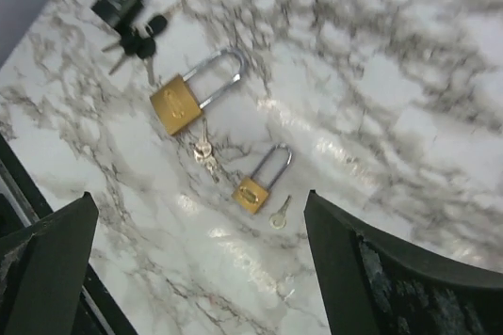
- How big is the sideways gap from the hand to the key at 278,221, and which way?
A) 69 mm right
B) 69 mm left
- A
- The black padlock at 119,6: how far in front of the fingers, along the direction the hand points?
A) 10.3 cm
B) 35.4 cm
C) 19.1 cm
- B
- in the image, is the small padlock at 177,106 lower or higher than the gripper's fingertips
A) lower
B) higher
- B
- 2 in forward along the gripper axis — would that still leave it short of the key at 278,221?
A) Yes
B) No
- A
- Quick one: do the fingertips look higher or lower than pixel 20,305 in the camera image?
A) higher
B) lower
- A
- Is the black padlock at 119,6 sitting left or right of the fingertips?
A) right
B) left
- B
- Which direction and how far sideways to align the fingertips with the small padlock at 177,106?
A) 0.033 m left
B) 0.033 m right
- A
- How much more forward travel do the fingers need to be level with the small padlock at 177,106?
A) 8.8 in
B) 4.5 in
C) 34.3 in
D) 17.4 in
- A
